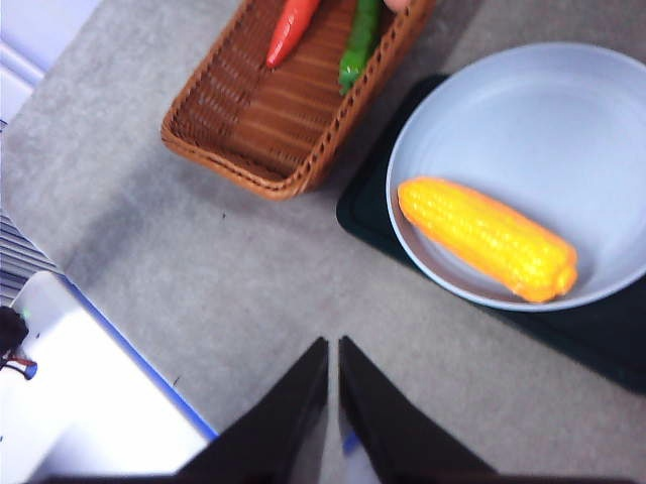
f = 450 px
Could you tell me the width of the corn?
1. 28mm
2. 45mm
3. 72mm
2.
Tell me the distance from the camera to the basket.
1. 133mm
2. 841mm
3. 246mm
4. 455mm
4.
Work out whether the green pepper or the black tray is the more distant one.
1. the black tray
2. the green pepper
2.
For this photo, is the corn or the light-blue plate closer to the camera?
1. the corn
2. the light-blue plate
1.
